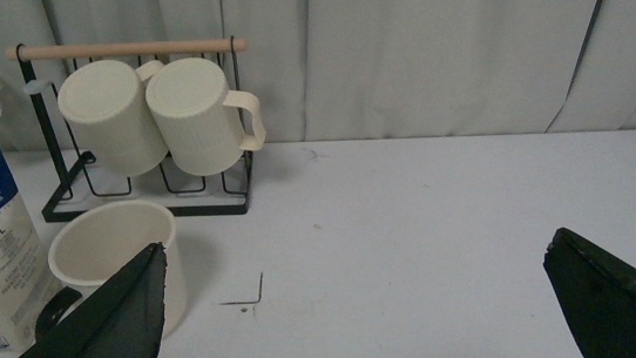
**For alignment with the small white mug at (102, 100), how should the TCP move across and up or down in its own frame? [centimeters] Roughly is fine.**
Shift 18 cm left and 10 cm down.

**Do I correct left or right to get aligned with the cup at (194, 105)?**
My answer: left.

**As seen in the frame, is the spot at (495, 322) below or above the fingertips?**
The spot at (495, 322) appears below the fingertips in the frame.

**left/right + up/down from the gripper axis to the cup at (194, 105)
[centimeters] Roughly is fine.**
You'd move 10 cm left and 11 cm down.

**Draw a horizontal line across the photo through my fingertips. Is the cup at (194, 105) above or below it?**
In the photo, the cup at (194, 105) is above the fingertips.

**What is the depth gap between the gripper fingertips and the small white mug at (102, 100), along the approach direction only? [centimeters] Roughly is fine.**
Looks like 29 cm.

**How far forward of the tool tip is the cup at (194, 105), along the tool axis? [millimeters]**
Roughly 288 mm.

